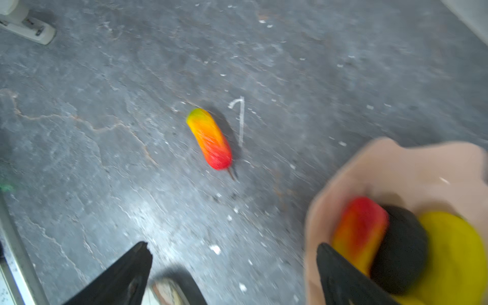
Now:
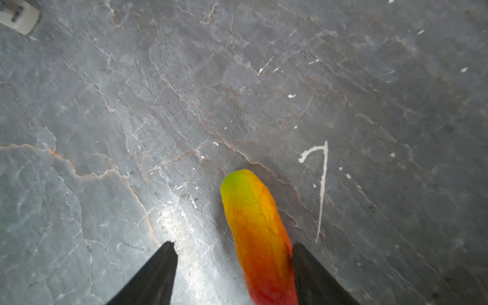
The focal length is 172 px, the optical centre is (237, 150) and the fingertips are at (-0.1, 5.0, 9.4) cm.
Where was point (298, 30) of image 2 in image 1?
[225, 41]
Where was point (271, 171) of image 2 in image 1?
[215, 114]
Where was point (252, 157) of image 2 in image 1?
[204, 108]
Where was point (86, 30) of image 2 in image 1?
[92, 41]
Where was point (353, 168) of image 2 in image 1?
[255, 108]
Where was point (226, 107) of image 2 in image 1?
[188, 83]
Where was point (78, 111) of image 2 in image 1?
[91, 91]
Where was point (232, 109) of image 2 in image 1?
[191, 83]
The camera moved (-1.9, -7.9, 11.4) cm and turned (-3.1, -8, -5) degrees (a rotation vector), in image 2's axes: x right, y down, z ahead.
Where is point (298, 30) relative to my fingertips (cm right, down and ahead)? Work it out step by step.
In image 1: (225, 41)
Lens distortion: small
Without the rotation = (225, 41) rotated by (3.1, 8, 5) degrees = (259, 27)
Disparity in x = 259 − 298 = -39 px
Pixels from centre = 259 − 237 = 22 px
Depth = (focal length × move right − pixels from centre × move ahead) / disparity = (172 × (-1.9) − 22 × 11.4) / (-39) = (-326.8 − 250.8) / (-39) = -577.6 / (-39) = 14.8 cm
Right of the camera ≈ 5.4 cm
Down from the camera ≈ -9.8 cm
Offset = (right, down, depth) − fingertips = (5.4, -9.8, 14.8) − (-0.1, 5.0, 9.4) = (5.5, -14.8, 5.4) cm
Between the fingers? no
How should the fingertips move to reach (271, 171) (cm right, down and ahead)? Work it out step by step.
In image 1: (215, 114)
Lens distortion: small
Without the rotation = (215, 114) rotated by (3.1, 8, 5) degrees = (243, 104)
Disparity in y = 104 − 171 = -67 px
Pixels from centre = 104 − 150 = -46 px
Depth = (focal length × move down − pixels from centre × move ahead) / disparity = (172 × (-7.9) − (-46) × 11.4) / (-67) = (-1358.8 − (-524.4)) / (-67) = -834.4 / (-67) = 12.5 cm
Right of the camera = (x − centre x) × depth / focal length = (271 − 237) × 12.5 / 172 = 2.5 cm
Down from the camera = (y − centre y) × depth / focal length = (171 − 150) × 12.5 / 172 = 1.5 cm
Offset = (right, down, depth) − fingertips = (2.5, 1.5, 12.5) − (-0.1, 5.0, 9.4) = (2.6, -3.5, 3.1) cm
Between the fingers? no
